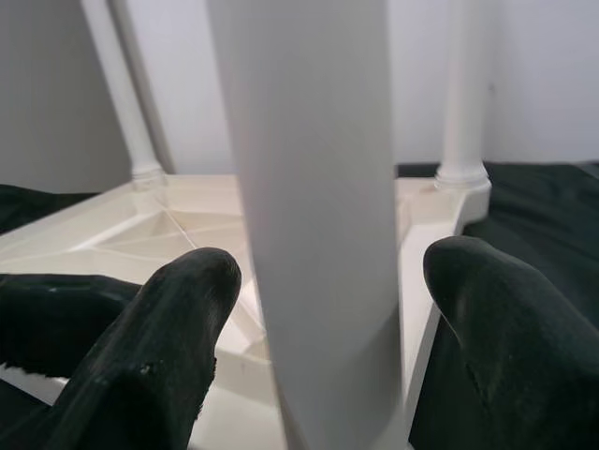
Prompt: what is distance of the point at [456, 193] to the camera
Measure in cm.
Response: About 41.0 cm from the camera.

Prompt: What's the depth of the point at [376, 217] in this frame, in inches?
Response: Roughly 3.1 in from the viewpoint.

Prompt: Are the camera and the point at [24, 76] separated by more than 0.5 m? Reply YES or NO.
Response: YES

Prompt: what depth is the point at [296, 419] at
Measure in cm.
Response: Its depth is about 9.3 cm.

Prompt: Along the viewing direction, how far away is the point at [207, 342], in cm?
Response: The point at [207, 342] sits about 7.6 cm away.

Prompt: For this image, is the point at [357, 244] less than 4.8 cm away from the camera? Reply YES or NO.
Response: NO

